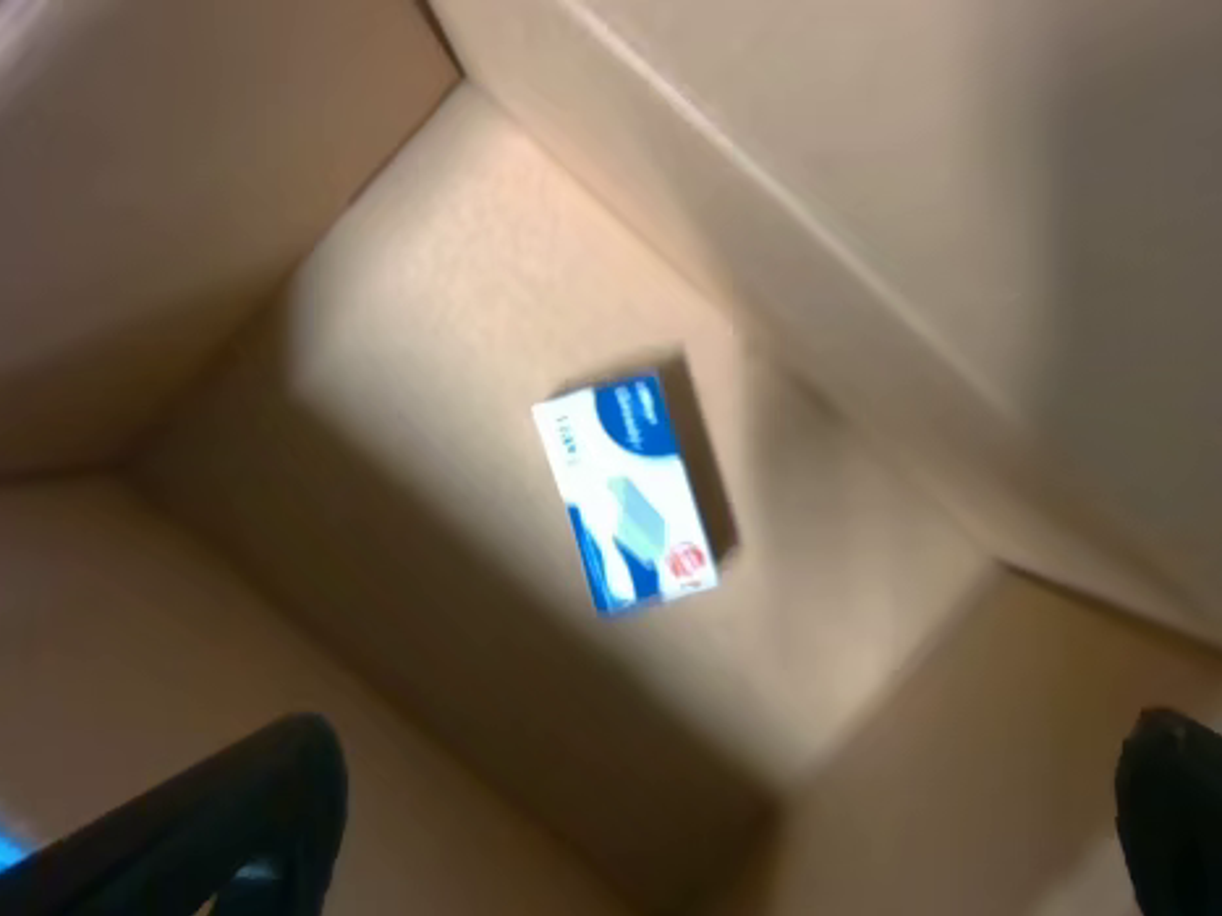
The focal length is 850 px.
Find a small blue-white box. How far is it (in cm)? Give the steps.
Location: (608, 430)
Opposite edges: (593, 384), (658, 600)
Size in pixels = √((658 − 593)² + (600 − 384)²) = 226 px
Real size ≈ 5.4 cm
Distance = focal length × real size / size in pixels = 850 × 5.4 / 226 = 20.3 cm
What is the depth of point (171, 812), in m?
0.07
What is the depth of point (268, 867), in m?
0.08
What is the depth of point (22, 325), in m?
0.14
